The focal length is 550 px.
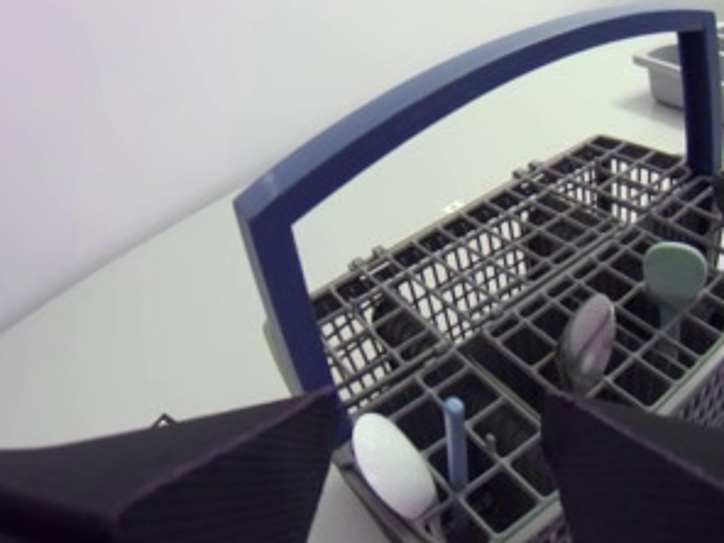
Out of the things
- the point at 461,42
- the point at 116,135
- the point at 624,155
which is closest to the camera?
the point at 624,155

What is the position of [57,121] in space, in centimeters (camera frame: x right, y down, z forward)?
(-34.3, -16.2, 53.5)

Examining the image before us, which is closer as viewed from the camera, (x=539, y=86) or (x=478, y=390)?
(x=478, y=390)

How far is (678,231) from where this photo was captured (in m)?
0.210

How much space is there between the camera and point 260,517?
7.4 cm

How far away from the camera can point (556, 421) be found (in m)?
0.098

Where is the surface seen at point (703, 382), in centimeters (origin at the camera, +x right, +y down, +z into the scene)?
(11.0, 3.7, 15.4)

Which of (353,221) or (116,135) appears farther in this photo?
(116,135)

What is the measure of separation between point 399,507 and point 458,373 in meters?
0.059

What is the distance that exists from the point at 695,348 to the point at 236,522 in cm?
17.3

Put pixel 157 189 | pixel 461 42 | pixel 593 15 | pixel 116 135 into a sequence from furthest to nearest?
pixel 461 42, pixel 157 189, pixel 116 135, pixel 593 15

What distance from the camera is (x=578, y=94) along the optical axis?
631 mm

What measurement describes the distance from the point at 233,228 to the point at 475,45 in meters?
0.462

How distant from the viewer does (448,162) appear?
57.0 cm

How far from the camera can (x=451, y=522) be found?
15.0cm

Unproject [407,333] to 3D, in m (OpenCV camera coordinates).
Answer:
(0.018, 0.024, 0.216)

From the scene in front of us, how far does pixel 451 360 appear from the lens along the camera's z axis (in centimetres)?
19.5

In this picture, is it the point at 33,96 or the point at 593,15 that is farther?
the point at 33,96

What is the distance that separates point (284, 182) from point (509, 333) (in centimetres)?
10.3

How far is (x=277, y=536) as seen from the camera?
8.0cm

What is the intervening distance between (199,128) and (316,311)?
0.464 meters

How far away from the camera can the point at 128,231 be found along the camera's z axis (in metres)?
0.635

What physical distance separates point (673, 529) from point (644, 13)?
0.589 ft
